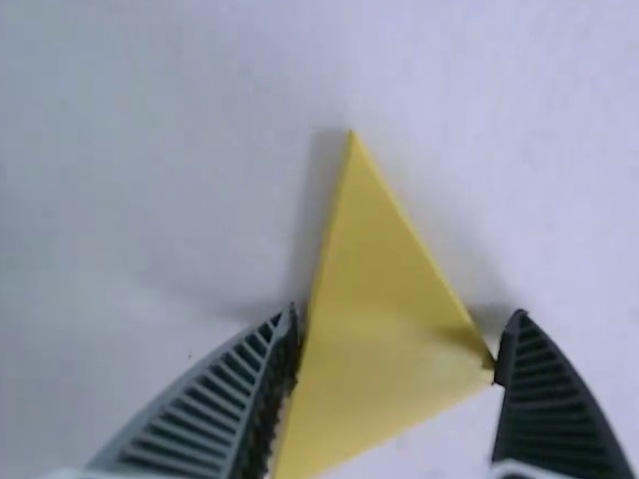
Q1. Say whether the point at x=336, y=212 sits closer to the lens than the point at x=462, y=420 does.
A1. yep

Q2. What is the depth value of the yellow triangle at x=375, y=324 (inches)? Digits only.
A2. 4.6

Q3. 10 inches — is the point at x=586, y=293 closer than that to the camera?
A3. yep

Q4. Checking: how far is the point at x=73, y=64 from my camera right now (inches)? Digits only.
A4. 4.0

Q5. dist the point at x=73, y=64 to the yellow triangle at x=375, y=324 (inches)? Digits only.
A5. 3.3

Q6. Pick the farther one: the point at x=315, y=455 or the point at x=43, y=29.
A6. point at x=315, y=455

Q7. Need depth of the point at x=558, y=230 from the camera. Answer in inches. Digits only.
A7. 4.4

